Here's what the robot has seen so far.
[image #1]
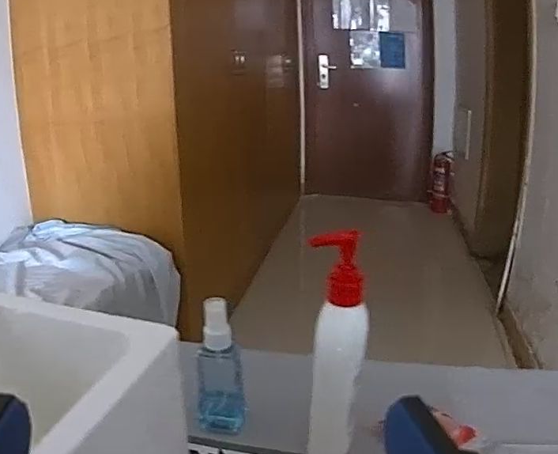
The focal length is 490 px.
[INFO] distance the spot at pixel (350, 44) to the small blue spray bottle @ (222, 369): 11.7ft
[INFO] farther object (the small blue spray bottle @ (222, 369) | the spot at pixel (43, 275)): the spot at pixel (43, 275)
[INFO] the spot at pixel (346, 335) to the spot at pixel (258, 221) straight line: 7.1ft
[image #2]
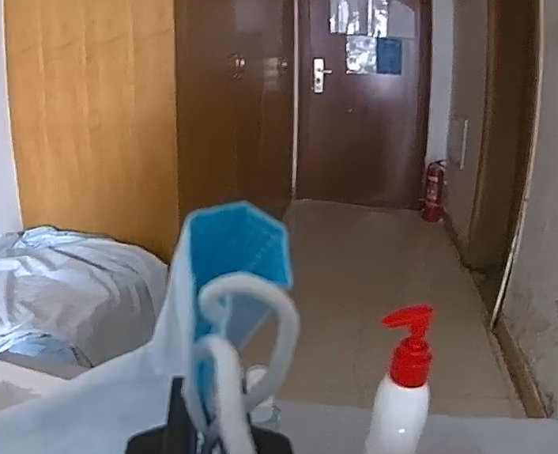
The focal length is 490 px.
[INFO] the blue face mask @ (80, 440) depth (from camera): 0.4ft
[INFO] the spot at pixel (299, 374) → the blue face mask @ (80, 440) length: 5.6ft
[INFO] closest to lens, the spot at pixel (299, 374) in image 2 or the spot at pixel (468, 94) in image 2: the spot at pixel (299, 374) in image 2
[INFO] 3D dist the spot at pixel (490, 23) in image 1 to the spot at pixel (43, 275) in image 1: 8.1ft
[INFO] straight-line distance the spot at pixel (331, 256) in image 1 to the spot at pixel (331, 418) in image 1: 7.9ft
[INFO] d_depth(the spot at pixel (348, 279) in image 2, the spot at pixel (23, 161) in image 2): 3.8ft
